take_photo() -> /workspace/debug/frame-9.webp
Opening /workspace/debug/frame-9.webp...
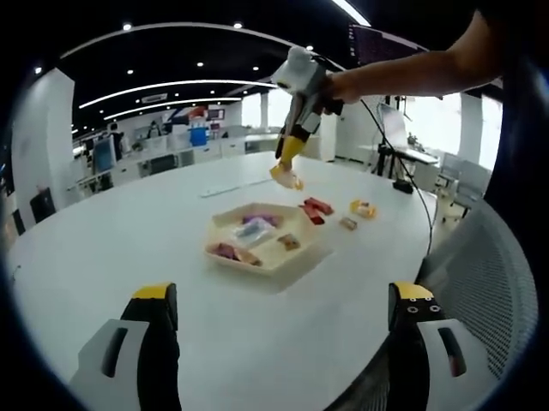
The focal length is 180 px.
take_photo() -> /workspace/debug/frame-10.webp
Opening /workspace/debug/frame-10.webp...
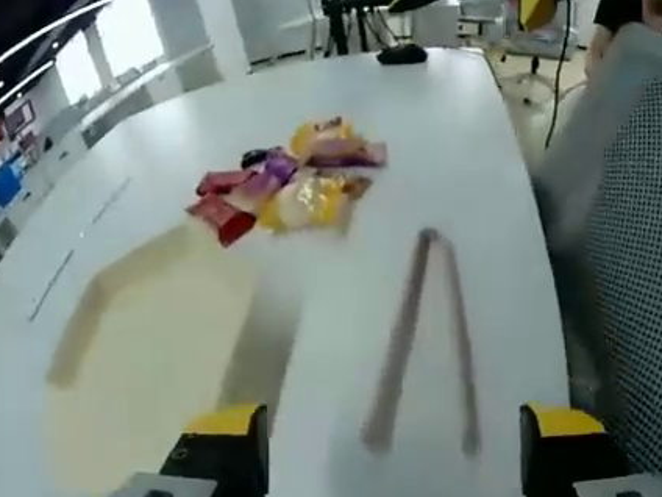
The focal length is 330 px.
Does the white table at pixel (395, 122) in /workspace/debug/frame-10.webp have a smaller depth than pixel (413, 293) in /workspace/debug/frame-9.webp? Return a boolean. False
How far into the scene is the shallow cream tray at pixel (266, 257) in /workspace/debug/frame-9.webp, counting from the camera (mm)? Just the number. 296
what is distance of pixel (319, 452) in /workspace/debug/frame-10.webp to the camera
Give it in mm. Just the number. 143
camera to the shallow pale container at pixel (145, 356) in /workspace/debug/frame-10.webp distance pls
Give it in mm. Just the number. 207
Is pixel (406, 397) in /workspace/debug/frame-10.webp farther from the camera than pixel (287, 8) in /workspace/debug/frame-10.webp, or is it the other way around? pixel (287, 8) in /workspace/debug/frame-10.webp
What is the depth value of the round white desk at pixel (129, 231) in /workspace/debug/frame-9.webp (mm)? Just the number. 351
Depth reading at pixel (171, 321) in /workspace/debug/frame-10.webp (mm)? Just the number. 224
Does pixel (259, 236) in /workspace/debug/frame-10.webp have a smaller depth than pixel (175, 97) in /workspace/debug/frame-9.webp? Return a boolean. True
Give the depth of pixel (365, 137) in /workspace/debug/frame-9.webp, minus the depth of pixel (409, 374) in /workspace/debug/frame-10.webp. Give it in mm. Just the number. 4019
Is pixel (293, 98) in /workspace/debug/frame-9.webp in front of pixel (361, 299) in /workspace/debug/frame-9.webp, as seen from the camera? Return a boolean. False
